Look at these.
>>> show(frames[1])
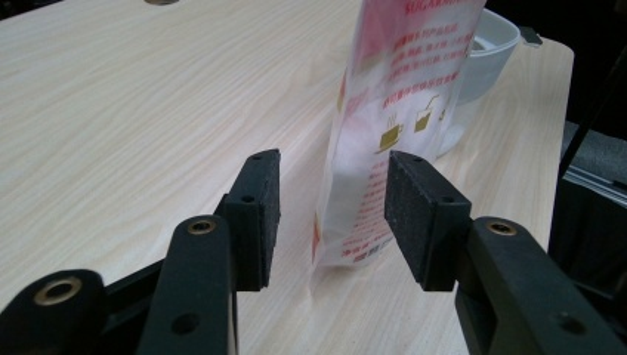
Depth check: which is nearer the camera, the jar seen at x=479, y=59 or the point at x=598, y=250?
The nearer one is the jar seen at x=479, y=59.

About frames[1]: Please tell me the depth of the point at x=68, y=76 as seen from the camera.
Looks like 31.3 centimetres.

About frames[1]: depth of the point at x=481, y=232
Somewhere near 6.9 centimetres.

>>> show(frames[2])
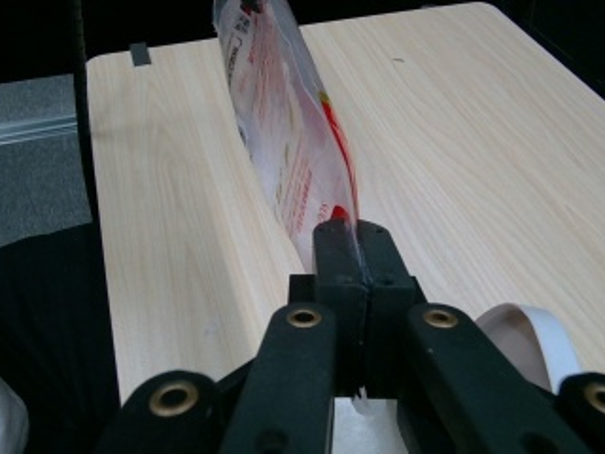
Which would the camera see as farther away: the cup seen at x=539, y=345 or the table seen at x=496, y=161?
The table.

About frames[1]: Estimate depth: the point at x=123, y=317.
Roughly 6.2 centimetres.

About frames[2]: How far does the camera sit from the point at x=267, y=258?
35.5 centimetres, roughly.

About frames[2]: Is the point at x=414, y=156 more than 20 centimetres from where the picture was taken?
yes

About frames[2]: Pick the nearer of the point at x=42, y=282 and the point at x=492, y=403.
Going with the point at x=492, y=403.

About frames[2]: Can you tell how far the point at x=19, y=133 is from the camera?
124.0 centimetres, roughly.

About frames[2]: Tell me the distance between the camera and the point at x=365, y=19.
That's 58.1 centimetres.

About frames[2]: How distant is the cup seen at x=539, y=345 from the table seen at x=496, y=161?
Just about 34.1 centimetres.

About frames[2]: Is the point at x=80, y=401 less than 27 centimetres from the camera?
no

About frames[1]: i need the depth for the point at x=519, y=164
28.3 centimetres.

